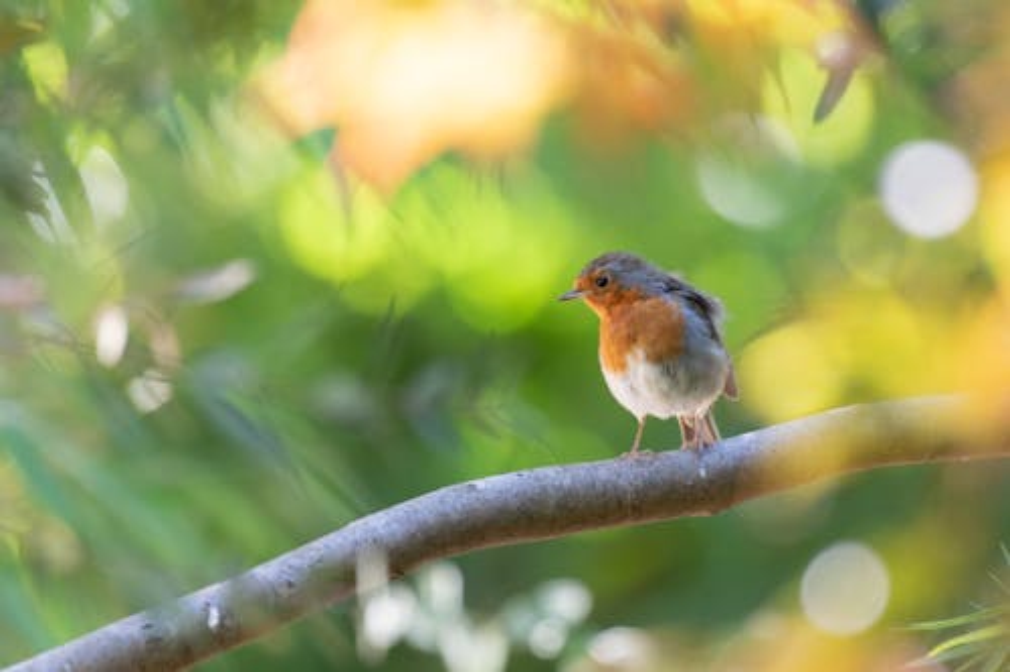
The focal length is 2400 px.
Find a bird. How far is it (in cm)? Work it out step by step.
Position in the image: (657, 344)
Endpoints: (604, 255), (716, 442)
Size in the image = sqrt((716 - 604)**2 + (442 - 255)**2) = 218 px
Actual size ~ 12.5 cm
Depth = focal length * actual size / size in the image = 2400 * 12.5 / 218 = 137.6 cm
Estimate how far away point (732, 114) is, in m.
1.014
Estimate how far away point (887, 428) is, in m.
1.123
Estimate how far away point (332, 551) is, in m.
1.045
